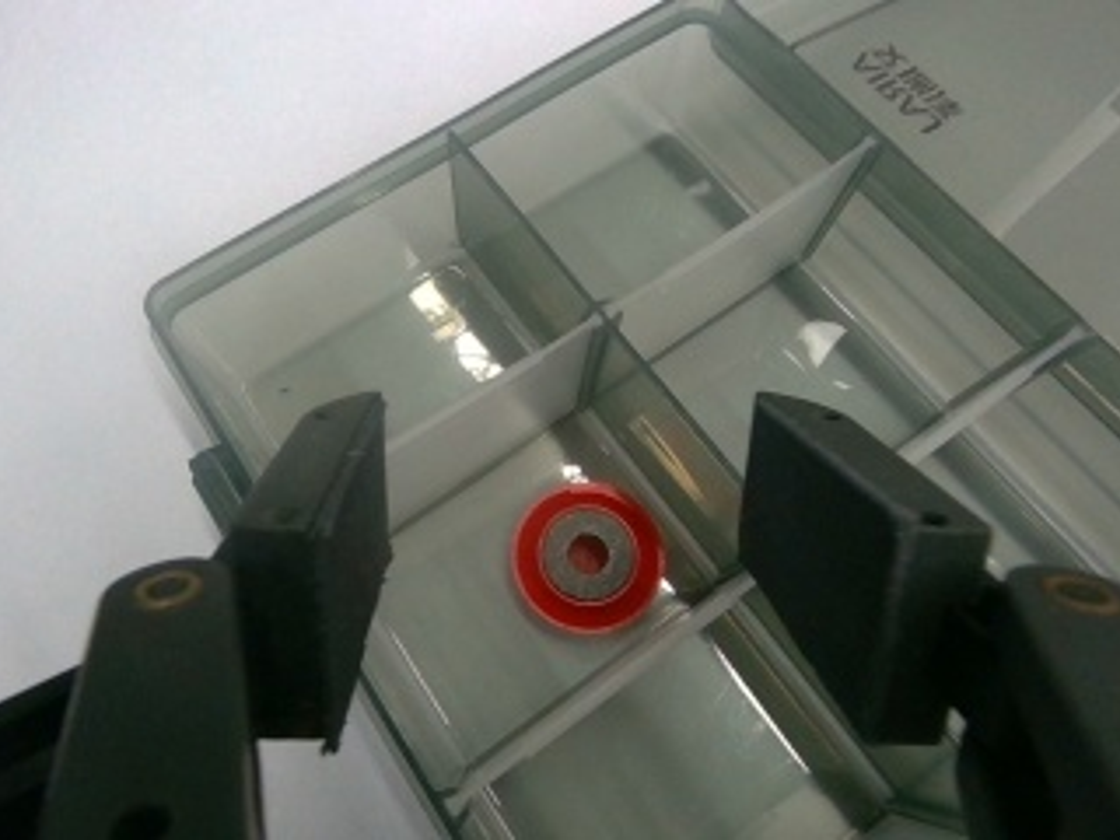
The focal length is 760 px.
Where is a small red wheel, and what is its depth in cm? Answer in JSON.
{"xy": [586, 547], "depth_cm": 15.2}
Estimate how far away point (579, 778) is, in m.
0.140
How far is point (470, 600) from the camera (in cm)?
15.1
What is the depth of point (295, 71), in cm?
20.1
